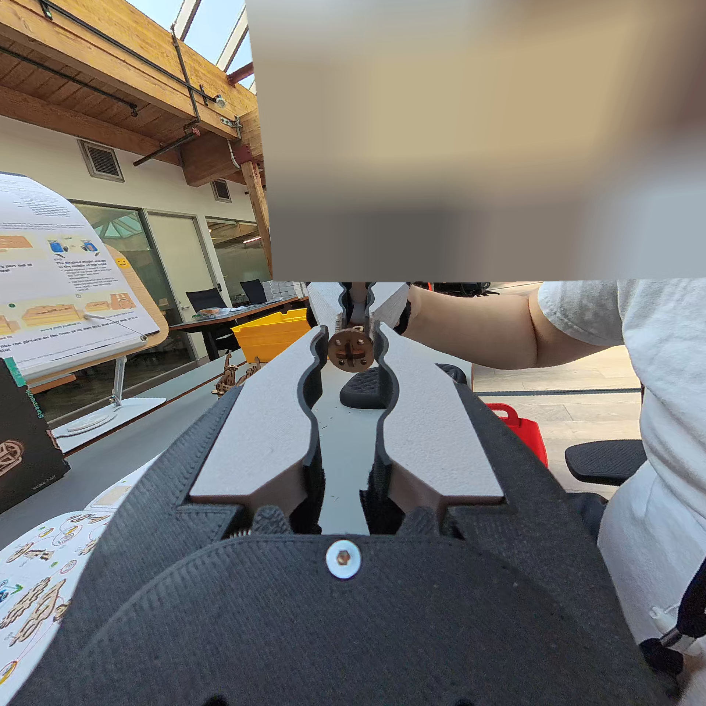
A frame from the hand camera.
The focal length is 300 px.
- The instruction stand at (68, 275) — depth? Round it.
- Roughly 21 inches.
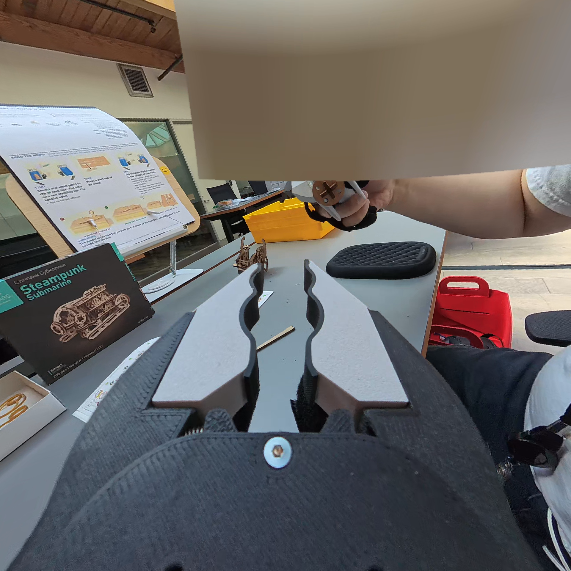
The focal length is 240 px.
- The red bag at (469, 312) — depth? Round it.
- Roughly 44 inches.
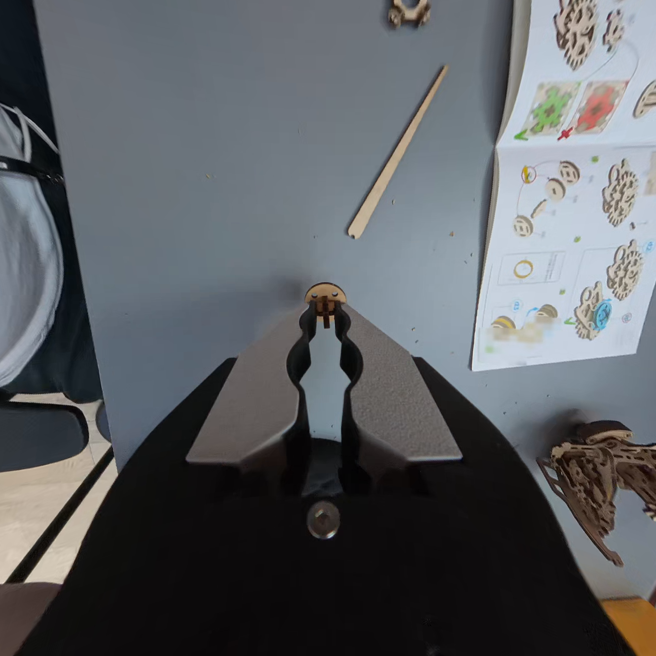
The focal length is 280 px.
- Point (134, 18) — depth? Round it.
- Roughly 5 inches.
